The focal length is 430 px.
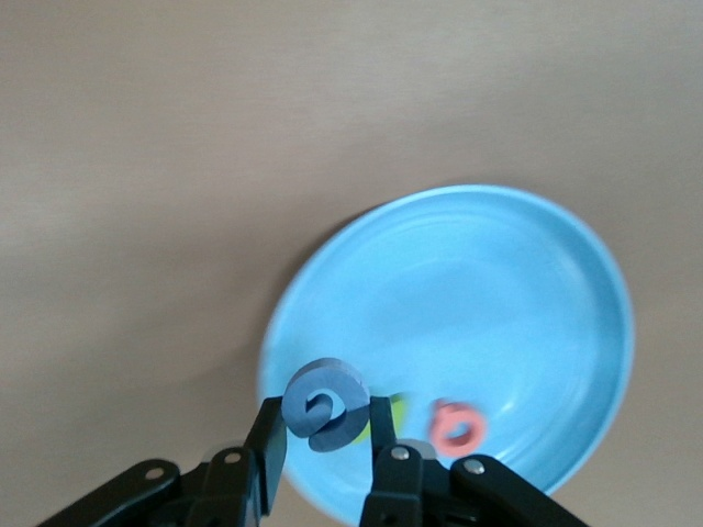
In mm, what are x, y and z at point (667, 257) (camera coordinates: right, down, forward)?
(185, -5, 249)

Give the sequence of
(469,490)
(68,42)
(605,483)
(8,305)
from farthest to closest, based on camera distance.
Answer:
(605,483) > (8,305) > (68,42) > (469,490)

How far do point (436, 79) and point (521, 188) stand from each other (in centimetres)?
7.3

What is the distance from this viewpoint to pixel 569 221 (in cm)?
20.7

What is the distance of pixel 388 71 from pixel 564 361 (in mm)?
188

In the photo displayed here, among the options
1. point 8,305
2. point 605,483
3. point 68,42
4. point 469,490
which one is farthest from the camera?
point 605,483

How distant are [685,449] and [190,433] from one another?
1.049ft

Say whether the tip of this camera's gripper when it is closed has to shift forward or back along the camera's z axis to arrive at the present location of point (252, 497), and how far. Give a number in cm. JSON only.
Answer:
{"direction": "back", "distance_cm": 6.1}

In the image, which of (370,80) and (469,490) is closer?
(469,490)

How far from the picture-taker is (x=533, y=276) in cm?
23.2

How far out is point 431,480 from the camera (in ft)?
0.365

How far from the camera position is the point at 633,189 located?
0.775 ft

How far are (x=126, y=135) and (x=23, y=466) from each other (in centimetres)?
18.2

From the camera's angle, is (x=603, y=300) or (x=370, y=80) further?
(x=603, y=300)

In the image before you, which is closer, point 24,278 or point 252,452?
point 252,452

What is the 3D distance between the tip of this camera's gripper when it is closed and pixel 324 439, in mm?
13

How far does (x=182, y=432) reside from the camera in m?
0.231

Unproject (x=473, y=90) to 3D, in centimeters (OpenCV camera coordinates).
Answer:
(6.0, -8.8, 21.2)

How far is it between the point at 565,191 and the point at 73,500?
319 mm

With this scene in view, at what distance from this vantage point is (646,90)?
0.735ft

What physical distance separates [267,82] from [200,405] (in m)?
0.170

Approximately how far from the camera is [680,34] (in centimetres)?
22.0

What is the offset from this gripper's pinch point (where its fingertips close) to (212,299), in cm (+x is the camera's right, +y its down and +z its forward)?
(-6.1, -4.2, 5.3)

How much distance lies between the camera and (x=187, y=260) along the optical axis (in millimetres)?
211

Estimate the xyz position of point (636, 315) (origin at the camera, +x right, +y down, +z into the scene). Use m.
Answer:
(0.171, 0.031, 0.255)

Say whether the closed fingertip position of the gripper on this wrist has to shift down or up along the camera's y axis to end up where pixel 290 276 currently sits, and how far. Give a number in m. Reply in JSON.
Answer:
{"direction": "up", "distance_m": 0.054}

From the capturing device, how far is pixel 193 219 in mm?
207
